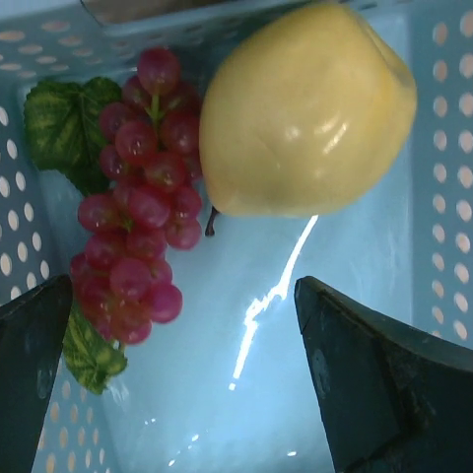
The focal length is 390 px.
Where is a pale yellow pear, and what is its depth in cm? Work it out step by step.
Pixel: (304, 113)
Edge pixels: (201, 114), (415, 105)
Size in pixels = √((415 - 201)² + (114 - 105)²) = 214 px
Real size ≈ 7.2 cm
Distance from the camera = focal length · real size / size in pixels = 390 · 7.2 / 214 = 13.1 cm
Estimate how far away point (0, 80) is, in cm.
16.2
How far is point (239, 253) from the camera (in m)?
0.209
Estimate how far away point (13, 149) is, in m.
0.173
